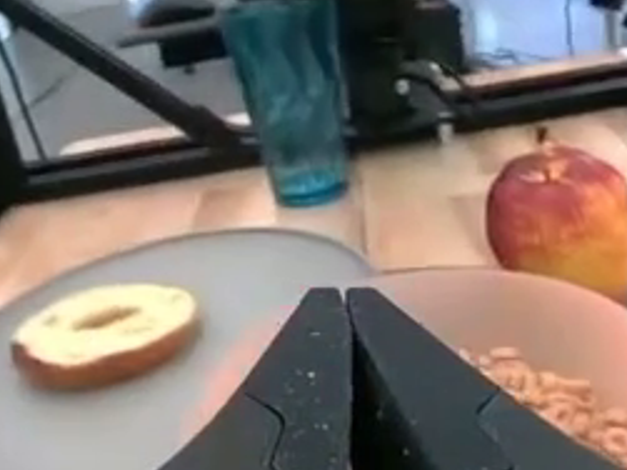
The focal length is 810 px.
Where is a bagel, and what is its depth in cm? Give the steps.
Location: (116, 328)
Edges: (12, 359), (199, 312)
Size in pixels = √((199 − 12)² + (359 − 312)²) = 193 px
Actual size ≈ 10.9 cm
Depth = focal length × actual size ÷ size in pixels = 810 × 10.9 ÷ 193 = 45.7 cm
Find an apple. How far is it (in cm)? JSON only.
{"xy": [560, 203], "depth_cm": 39.3}
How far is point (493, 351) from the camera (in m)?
0.353
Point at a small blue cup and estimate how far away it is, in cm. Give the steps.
Location: (276, 28)
Edges: (277, 1), (295, 205)
Size in pixels = √((295 − 277)² + (205 − 1)²) = 205 px
Actual size ≈ 16.1 cm
Depth = focal length × actual size ÷ size in pixels = 810 × 16.1 ÷ 205 = 63.6 cm
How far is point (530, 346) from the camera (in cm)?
34.5
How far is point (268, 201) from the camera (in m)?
0.670
